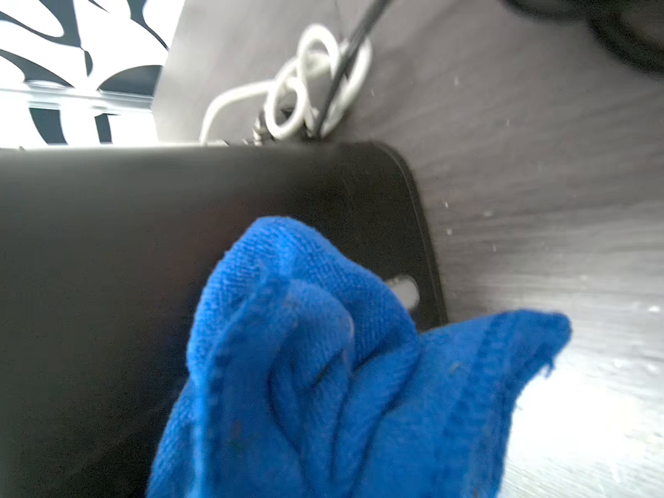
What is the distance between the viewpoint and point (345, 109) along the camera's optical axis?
0.201 metres

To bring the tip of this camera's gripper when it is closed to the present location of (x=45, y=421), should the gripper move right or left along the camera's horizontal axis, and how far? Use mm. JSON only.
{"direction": "left", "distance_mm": 66}

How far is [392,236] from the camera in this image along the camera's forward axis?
15.7 cm

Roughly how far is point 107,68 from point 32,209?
668 millimetres

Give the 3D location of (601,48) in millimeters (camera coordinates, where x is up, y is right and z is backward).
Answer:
(67, 97, -109)

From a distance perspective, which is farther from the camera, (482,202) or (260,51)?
(260,51)

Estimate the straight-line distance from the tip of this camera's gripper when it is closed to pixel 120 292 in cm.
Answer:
7.1

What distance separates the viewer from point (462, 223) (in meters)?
0.157

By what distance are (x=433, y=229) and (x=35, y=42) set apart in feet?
2.282

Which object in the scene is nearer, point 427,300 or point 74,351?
point 74,351

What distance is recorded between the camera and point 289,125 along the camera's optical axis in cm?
18.8

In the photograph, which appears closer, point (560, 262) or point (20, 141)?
point (560, 262)

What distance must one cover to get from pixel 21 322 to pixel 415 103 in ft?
0.611

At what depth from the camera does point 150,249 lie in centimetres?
8.8

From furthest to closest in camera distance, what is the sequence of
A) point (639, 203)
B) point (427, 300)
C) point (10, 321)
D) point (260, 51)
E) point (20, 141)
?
1. point (20, 141)
2. point (260, 51)
3. point (427, 300)
4. point (639, 203)
5. point (10, 321)

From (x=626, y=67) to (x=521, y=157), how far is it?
38 mm

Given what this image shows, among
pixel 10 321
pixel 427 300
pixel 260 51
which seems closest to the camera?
pixel 10 321

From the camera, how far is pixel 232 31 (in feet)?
1.003

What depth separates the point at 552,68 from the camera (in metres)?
0.119

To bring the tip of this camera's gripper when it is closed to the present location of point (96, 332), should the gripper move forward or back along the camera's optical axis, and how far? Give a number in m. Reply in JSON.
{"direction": "back", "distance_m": 0.020}

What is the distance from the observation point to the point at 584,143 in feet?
0.383

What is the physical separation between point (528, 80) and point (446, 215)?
0.065 meters

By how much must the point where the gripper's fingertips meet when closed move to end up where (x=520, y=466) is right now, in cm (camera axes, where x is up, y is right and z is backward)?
(-5.7, 10.7, -6.2)

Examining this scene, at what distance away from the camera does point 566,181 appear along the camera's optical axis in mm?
123

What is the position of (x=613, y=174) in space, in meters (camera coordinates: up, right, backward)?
(0.026, 0.105, -0.113)

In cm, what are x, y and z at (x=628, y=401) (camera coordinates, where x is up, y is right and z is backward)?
(-5.7, 11.8, -12.1)

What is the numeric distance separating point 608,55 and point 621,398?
123 mm
